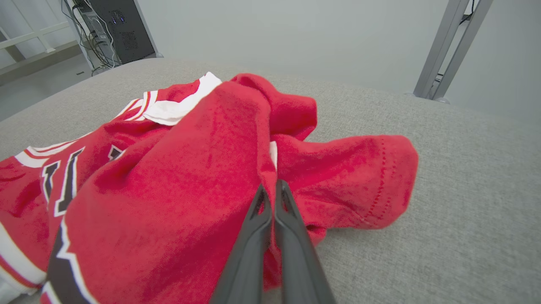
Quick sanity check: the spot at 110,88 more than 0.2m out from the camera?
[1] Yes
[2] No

1

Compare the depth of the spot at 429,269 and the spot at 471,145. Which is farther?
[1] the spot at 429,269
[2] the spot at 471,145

2

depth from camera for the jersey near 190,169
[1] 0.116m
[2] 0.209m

1

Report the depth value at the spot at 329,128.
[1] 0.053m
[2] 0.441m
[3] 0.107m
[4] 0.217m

4

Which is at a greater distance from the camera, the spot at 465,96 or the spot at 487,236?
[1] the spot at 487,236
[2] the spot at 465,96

2

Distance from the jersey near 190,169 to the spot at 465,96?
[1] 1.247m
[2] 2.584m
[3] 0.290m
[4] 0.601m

4

